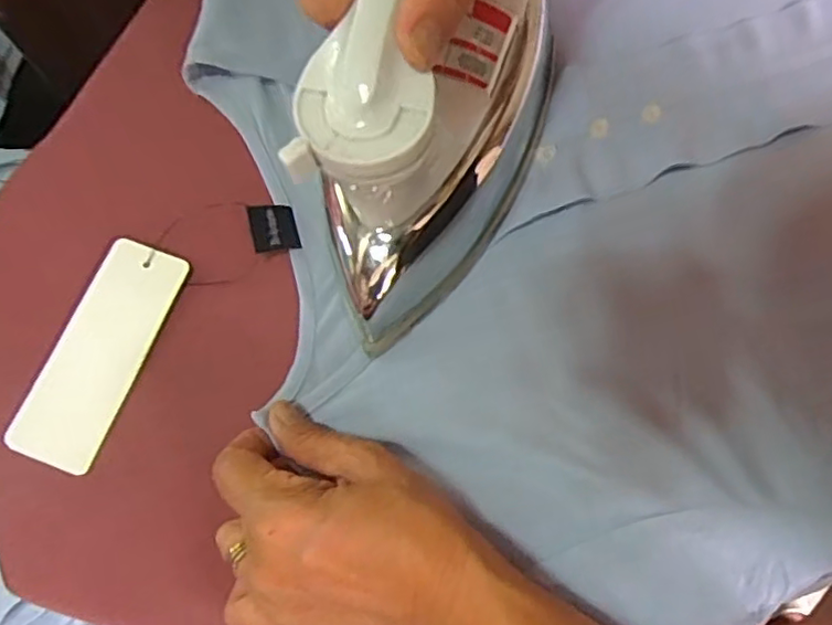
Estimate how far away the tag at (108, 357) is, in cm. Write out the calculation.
Endpoints: (151, 247), (40, 463)
Real size ~ 12.5 cm
Size in pixels = sqrt((151 - 40)**2 + (463 - 247)**2) = 243 px
Focal length ~ 650 px
Depth = focal length * real size / size in pixels = 650 * 12.5 / 243 = 33.4 cm
